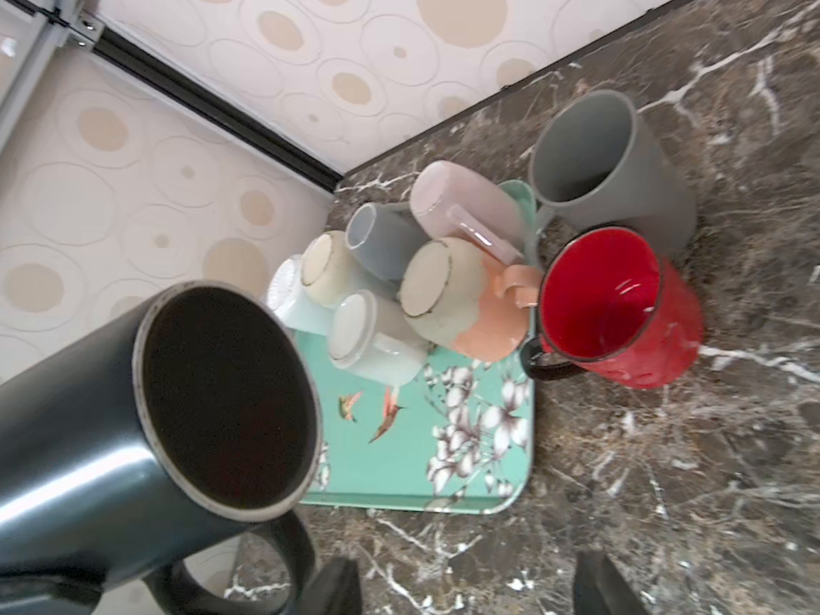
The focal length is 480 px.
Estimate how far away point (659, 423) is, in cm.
33.6
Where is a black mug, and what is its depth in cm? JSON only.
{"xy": [148, 444], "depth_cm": 12.4}
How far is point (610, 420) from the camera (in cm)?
36.2
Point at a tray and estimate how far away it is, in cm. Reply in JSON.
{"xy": [451, 456], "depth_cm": 45.4}
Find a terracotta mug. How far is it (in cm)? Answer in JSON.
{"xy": [465, 297], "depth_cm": 38.8}
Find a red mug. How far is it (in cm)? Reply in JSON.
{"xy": [621, 320], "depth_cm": 37.3}
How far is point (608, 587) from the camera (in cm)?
7.9
